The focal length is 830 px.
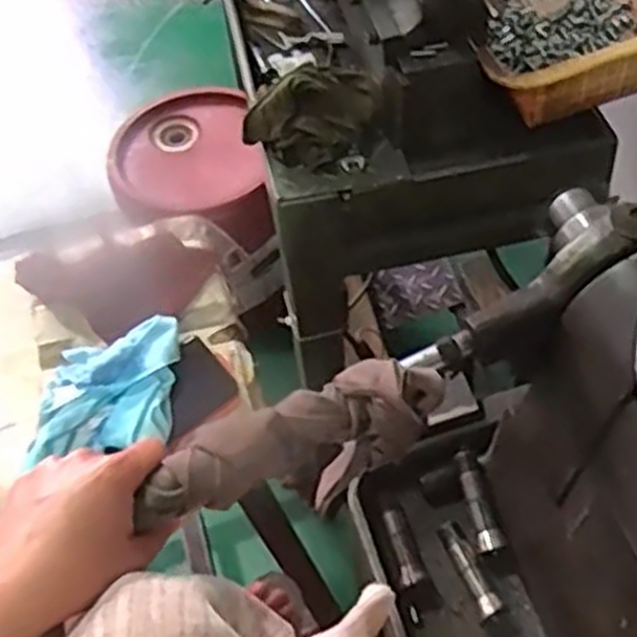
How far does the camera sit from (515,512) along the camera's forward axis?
0.618 meters

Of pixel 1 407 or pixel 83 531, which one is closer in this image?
pixel 83 531

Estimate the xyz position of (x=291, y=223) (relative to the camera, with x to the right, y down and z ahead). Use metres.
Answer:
(-0.027, -0.099, 0.855)

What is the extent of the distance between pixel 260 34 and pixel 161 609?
2.707ft

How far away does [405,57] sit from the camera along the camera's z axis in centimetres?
79.8

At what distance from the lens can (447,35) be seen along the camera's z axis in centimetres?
80.1

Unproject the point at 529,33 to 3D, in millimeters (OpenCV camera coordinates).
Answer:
(250, -338, 947)

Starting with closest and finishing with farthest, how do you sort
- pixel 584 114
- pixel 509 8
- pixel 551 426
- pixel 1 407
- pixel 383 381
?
pixel 383 381 → pixel 551 426 → pixel 1 407 → pixel 584 114 → pixel 509 8

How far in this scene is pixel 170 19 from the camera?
2193 millimetres

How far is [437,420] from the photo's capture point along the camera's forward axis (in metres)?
0.673

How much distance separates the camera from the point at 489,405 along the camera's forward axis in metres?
0.673

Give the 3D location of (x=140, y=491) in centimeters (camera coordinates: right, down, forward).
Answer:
(-9.2, 8.9, 44.9)

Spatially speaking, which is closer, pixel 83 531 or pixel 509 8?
pixel 83 531

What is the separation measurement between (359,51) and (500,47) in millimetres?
182

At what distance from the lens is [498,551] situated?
636mm

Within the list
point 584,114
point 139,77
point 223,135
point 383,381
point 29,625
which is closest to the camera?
point 29,625

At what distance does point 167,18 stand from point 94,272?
1.583 metres

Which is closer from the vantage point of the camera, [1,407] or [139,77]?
[1,407]

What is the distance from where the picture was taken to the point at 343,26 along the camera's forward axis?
103.1 cm

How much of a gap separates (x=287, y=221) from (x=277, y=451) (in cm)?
42.9

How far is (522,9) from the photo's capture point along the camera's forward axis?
973 mm

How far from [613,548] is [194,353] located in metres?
0.412

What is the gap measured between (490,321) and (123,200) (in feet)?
3.484
